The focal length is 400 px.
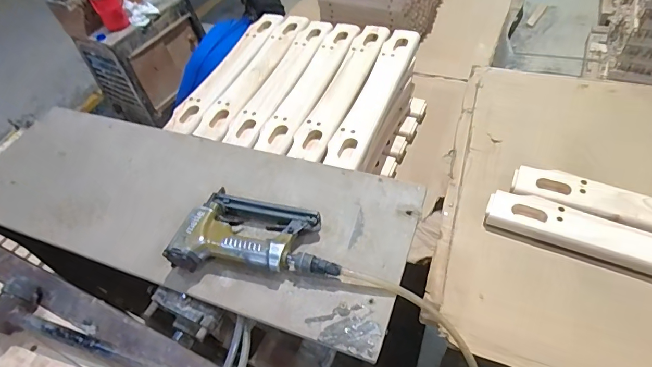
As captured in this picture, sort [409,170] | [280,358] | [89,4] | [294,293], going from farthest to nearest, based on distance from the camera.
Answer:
[89,4] → [409,170] → [280,358] → [294,293]

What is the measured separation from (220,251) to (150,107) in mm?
1508

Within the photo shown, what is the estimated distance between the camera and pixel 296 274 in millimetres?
568

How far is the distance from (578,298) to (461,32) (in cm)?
96.9

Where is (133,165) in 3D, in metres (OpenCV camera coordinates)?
(-0.349, -0.033, 0.732)

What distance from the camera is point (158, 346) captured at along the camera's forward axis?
1.887 ft

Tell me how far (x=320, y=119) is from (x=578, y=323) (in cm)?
56.2

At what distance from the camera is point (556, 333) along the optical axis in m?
0.58

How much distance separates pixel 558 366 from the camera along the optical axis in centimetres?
55.7

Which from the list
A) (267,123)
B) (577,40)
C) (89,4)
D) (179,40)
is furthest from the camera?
(577,40)

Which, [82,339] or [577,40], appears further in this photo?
[577,40]

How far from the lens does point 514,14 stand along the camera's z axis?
2507mm

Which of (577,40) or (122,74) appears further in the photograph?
(577,40)

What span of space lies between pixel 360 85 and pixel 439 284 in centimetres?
45.8

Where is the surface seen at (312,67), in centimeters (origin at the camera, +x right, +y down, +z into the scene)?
(-3.2, -27.0, 94.2)

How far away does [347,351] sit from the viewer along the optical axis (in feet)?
1.63

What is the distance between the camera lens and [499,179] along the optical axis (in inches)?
31.18

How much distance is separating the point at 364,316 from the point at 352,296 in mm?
30

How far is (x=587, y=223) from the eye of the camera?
675 millimetres

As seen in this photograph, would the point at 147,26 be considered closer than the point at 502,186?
No

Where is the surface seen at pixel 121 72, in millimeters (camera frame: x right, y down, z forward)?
(-861, -468, 1702)

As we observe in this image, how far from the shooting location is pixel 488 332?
595 millimetres

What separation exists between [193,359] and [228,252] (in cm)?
15.6
